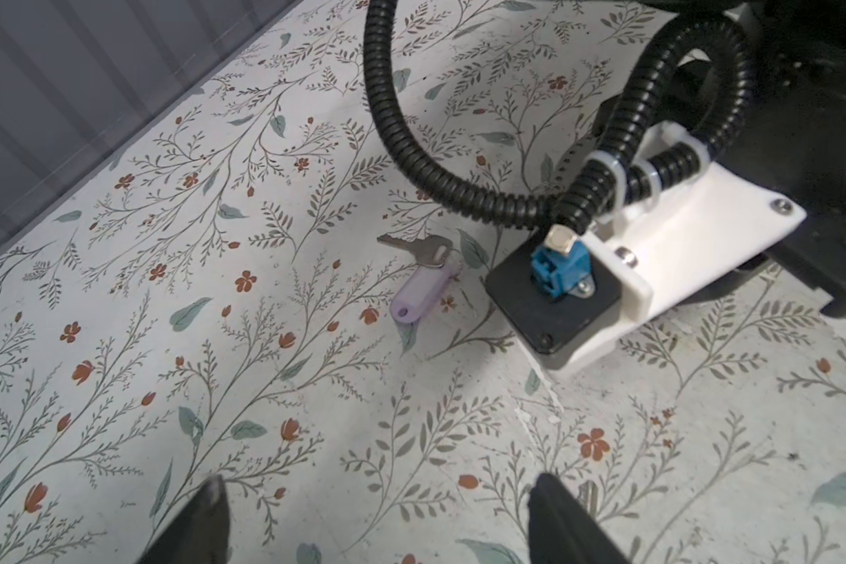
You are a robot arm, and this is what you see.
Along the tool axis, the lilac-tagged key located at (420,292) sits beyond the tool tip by 18.2 centimetres.
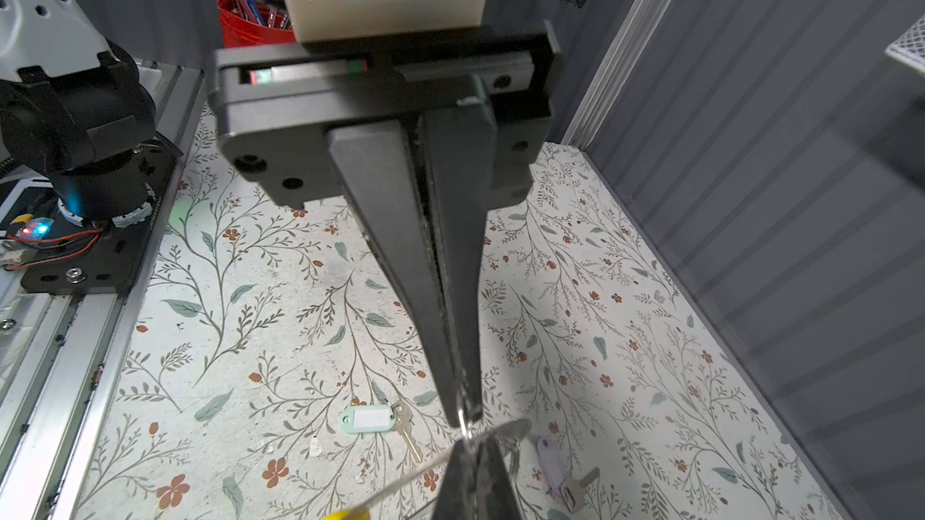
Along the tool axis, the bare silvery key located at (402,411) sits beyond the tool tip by 17.9 centimetres.
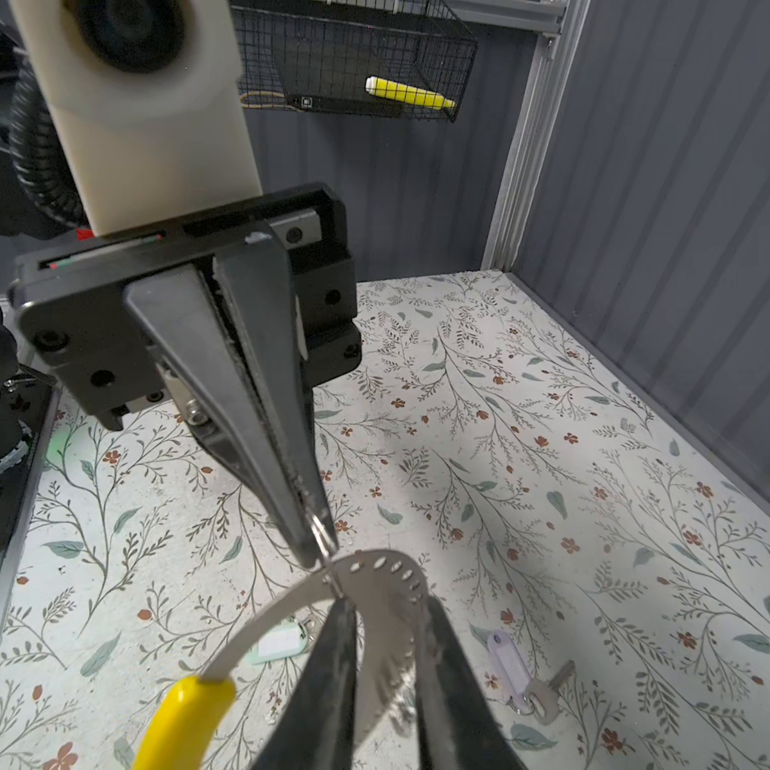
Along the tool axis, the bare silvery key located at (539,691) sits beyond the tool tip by 12.6 centimetres.
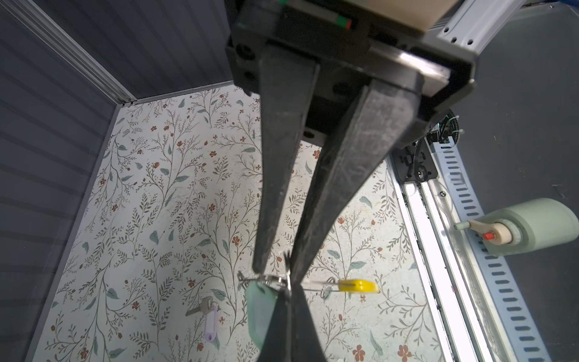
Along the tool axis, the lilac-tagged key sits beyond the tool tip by 15.7 centimetres.
